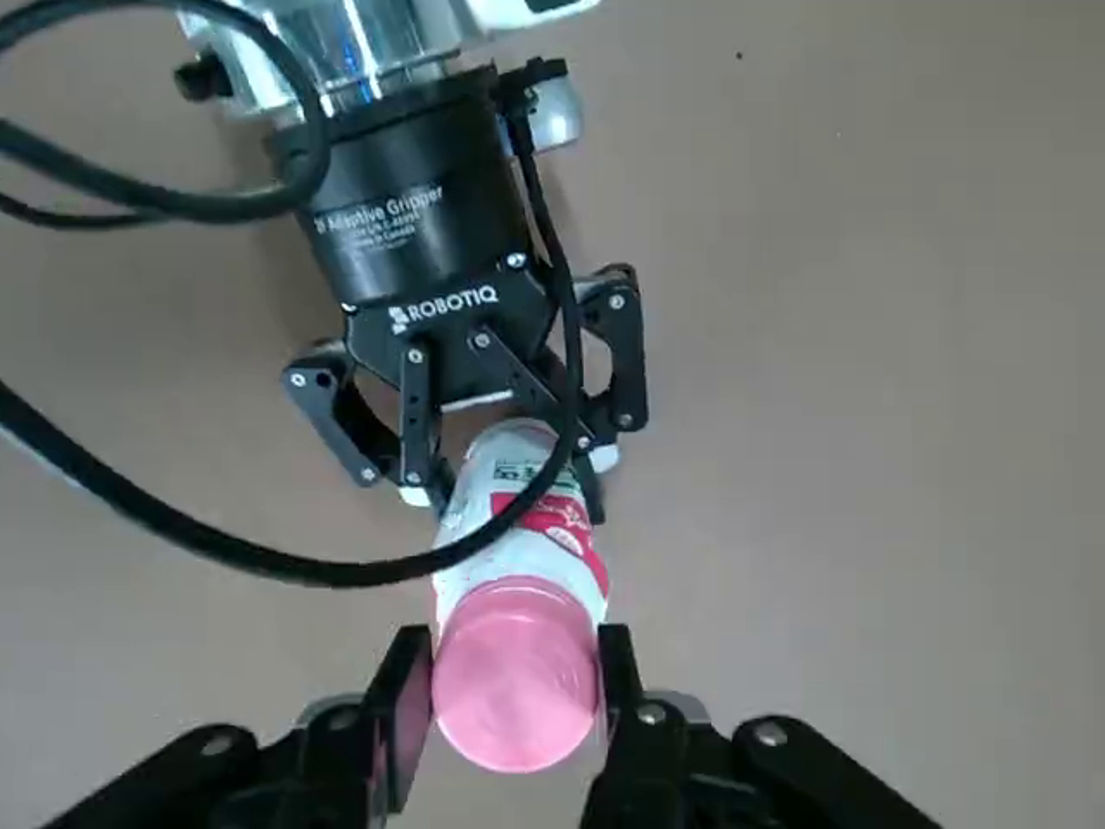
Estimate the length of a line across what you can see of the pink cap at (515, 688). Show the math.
Physical size ≈ 3.9 cm
Edges: (515, 577), (515, 772)
Size in pixels = 772 − 577 = 195 px
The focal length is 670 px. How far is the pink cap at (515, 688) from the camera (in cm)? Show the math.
Distance = focal length × physical size ÷ size in pixels = 670 × 3.9 ÷ 195 = 13.4 cm
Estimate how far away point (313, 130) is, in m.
0.156
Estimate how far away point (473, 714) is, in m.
0.136
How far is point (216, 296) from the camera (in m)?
0.326
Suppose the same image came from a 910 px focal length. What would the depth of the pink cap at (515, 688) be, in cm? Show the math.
Distance = focal length × physical size ÷ size in pixels = 910 × 3.9 ÷ 195 = 18.2 cm
